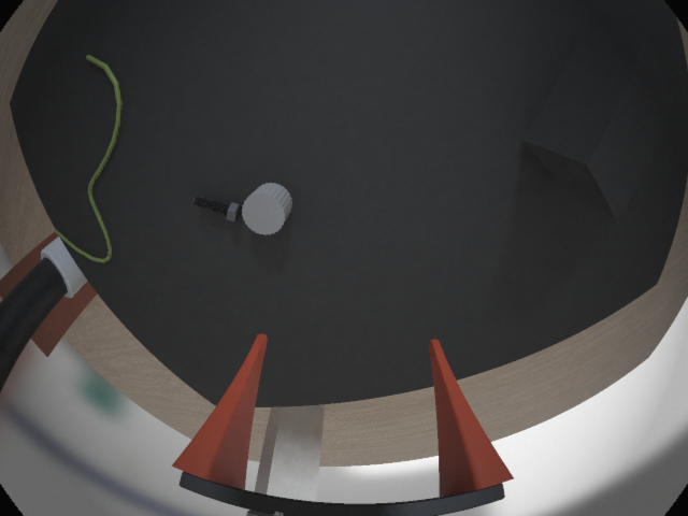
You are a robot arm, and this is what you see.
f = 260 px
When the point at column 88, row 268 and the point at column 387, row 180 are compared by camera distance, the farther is the point at column 88, row 268.
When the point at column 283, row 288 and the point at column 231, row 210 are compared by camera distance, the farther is the point at column 283, row 288.
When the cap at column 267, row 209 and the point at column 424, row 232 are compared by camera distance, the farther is the point at column 424, row 232.
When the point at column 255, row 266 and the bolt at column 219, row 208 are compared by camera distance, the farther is the point at column 255, row 266.
